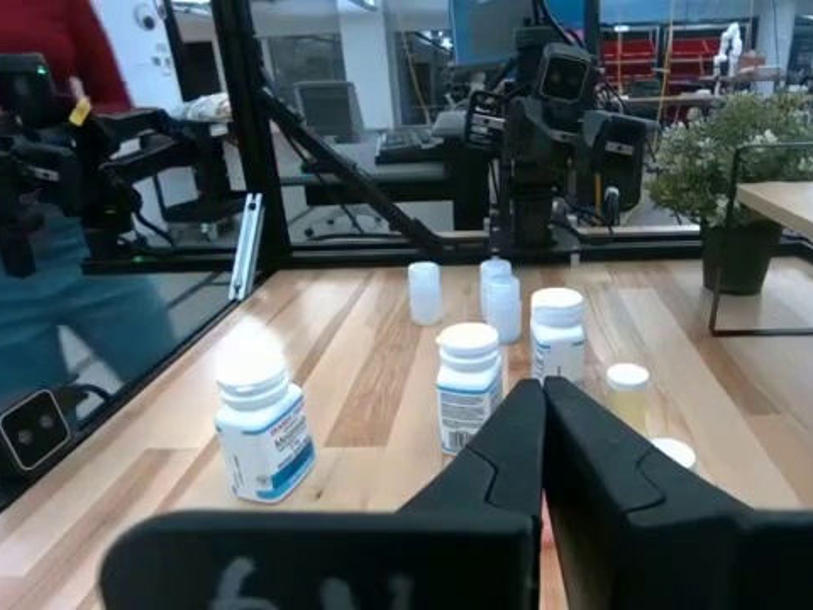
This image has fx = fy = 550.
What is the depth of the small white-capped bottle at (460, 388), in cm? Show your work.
True size ≈ 4.4 cm
Edges: (437, 388), (502, 388)
Size in pixels = 502 - 437 = 65 px
Distance from the camera = focal length * true size / size in pixels = 550 * 4.4 / 65 = 37.2 cm
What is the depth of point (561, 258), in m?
0.767
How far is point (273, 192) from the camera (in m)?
0.753
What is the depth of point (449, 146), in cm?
116.5
